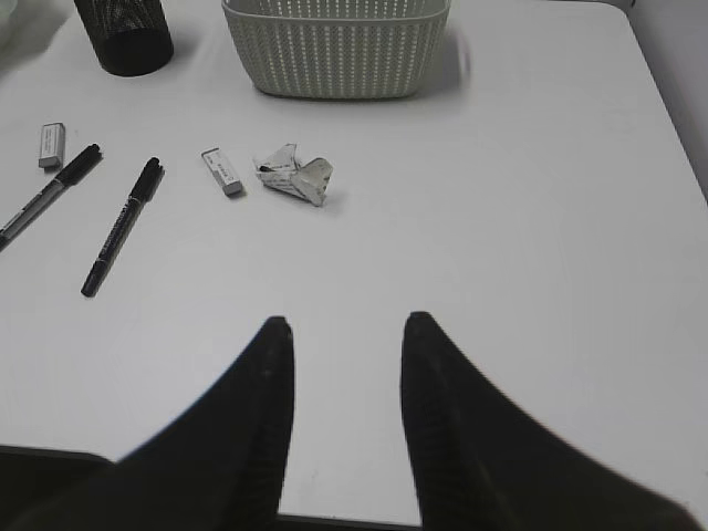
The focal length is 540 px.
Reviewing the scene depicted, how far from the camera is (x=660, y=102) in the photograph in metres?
0.531

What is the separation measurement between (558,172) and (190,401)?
34.8cm

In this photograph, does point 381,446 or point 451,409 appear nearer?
point 451,409

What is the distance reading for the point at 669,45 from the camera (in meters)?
0.574

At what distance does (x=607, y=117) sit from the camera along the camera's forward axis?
517 mm

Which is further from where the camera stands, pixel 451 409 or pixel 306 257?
pixel 306 257

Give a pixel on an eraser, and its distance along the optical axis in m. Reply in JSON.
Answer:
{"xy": [222, 170], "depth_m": 0.461}

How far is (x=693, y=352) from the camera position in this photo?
369mm

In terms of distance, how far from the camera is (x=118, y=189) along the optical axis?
1.509 ft

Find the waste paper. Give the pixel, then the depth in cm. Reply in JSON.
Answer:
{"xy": [295, 178], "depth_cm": 44.1}

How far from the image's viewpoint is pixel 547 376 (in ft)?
1.177

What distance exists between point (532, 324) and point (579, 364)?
0.039m

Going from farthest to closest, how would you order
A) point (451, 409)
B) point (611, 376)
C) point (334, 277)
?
point (334, 277), point (611, 376), point (451, 409)

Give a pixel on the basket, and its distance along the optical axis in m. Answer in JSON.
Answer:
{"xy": [337, 50], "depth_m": 0.480}

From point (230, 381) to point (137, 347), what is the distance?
0.314 m

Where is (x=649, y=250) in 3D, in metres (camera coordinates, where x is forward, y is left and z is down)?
(0.421, -0.226, 0.004)

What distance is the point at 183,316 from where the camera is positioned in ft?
1.265

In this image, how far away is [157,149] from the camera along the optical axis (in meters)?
0.491

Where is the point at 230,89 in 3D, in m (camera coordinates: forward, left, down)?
(0.546, 0.126, -0.157)

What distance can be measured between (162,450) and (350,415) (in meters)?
0.285
